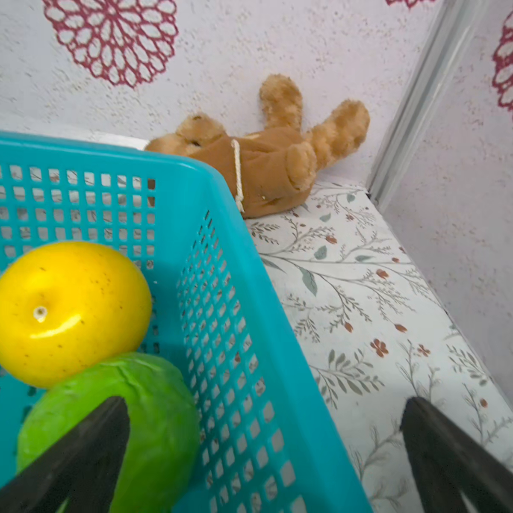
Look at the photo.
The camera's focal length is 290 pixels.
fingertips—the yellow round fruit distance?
~14.3 centimeters
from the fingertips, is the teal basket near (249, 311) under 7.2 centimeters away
yes
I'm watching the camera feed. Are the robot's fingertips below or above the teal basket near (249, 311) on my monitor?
below
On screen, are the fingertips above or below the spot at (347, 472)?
above
